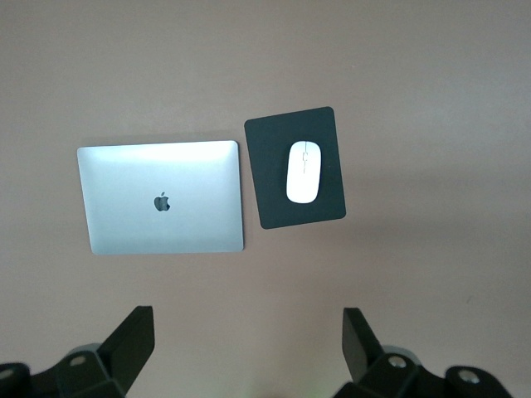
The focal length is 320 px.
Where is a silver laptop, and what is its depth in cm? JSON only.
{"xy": [158, 198], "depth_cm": 61.0}
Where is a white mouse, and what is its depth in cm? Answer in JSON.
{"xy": [304, 152], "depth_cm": 56.8}
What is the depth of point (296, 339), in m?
0.664
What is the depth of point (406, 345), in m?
0.659
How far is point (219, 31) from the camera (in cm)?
55.9
